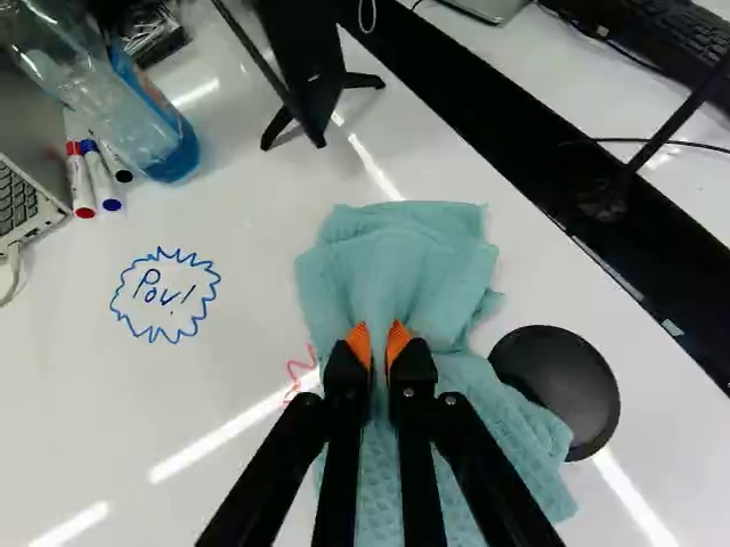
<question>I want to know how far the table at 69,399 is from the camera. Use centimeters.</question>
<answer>22.6</answer>
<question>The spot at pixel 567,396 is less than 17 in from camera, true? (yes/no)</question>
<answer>Yes</answer>
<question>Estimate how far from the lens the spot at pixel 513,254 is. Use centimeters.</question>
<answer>22.6</answer>
